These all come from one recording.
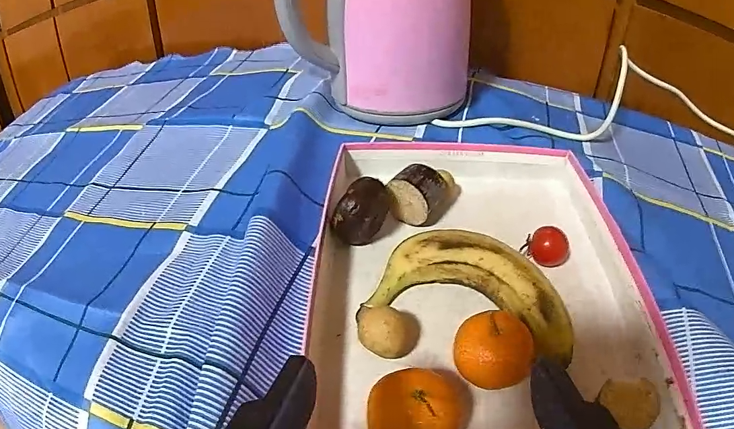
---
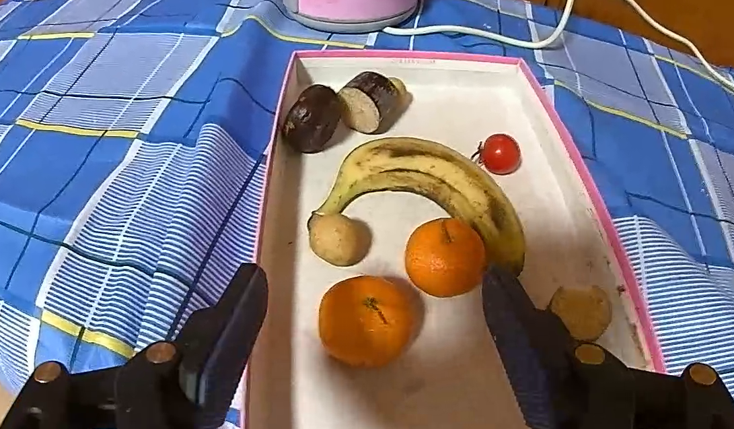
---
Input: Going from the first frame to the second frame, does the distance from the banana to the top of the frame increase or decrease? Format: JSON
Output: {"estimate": "decrease"}
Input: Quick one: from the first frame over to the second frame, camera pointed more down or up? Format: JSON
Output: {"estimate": "down"}
